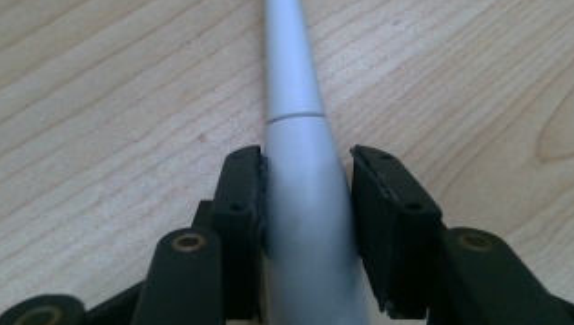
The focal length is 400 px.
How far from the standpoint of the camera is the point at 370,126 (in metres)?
0.120

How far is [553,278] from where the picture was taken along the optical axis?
119mm

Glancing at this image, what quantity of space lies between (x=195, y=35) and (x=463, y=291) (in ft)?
0.321

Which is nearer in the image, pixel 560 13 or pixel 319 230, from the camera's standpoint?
pixel 319 230

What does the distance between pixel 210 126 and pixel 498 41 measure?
0.310ft

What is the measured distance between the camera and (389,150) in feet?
0.391

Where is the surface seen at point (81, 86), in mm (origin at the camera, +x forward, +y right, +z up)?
(113, -61, 22)

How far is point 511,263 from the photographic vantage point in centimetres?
6.6

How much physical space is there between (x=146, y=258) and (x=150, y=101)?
0.045 meters

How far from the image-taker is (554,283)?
0.119 metres

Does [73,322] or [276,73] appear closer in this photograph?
[73,322]

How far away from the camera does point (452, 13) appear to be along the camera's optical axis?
0.128 meters

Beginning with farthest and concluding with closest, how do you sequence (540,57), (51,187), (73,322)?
(540,57) → (51,187) → (73,322)

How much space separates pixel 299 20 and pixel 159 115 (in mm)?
48

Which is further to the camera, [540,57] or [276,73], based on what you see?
[540,57]

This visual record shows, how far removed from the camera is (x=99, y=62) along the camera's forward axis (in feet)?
0.375

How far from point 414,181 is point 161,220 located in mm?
69

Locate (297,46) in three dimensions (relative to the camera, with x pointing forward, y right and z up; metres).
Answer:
(0.095, 0.002, 0.028)

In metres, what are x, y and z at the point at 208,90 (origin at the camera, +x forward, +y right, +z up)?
(0.116, -0.023, 0.021)

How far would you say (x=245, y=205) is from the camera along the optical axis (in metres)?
0.073

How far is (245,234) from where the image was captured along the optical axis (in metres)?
0.072

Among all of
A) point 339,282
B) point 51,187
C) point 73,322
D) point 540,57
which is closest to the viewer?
point 73,322

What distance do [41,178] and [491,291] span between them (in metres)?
0.112
